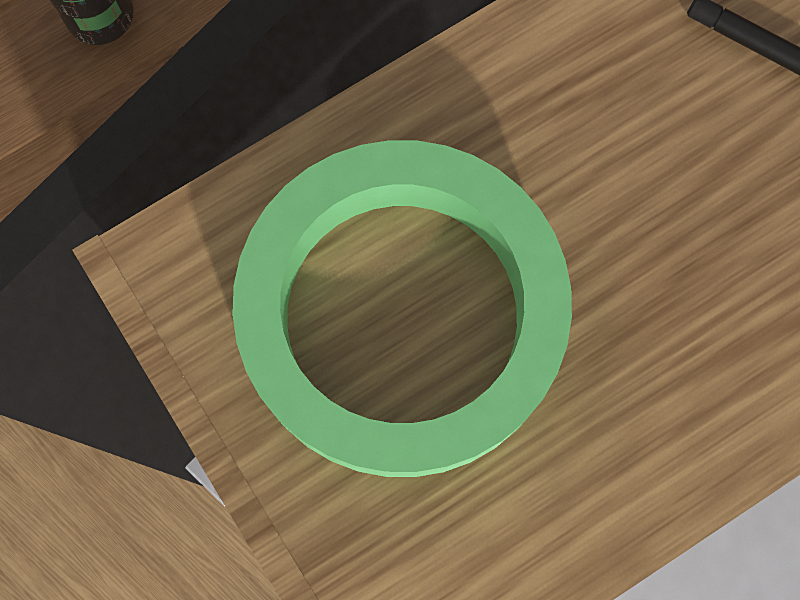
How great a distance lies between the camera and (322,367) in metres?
0.392

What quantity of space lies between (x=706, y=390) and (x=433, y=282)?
0.315 ft

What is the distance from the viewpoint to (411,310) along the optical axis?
39.6 cm

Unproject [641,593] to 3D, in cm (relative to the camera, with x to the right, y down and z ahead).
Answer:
(19.6, 23.8, 96.9)

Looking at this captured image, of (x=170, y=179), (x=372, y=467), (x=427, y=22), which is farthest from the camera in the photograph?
(x=427, y=22)

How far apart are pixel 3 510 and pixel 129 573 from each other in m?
0.188

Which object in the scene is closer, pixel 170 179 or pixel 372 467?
pixel 372 467

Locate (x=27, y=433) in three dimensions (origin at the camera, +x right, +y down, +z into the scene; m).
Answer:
(-0.498, 0.178, 1.599)

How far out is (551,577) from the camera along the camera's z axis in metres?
0.378

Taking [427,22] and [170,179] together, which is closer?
[170,179]

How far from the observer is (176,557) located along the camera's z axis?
156.6 cm

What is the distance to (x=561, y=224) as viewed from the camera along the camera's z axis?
402mm

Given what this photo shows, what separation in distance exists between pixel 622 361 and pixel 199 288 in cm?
14.2

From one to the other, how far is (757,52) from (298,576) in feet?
0.768

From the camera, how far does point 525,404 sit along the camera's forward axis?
365 millimetres

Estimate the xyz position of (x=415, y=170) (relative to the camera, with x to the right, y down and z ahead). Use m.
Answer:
(0.005, -0.041, 0.381)

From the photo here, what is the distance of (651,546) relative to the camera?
0.380 metres

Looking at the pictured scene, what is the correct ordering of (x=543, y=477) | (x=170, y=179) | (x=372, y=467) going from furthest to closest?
1. (x=170, y=179)
2. (x=543, y=477)
3. (x=372, y=467)

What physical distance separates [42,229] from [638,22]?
9.26 inches

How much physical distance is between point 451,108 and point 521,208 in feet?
0.175

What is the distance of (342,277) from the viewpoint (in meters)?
0.398

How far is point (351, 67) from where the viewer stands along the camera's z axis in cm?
59.1
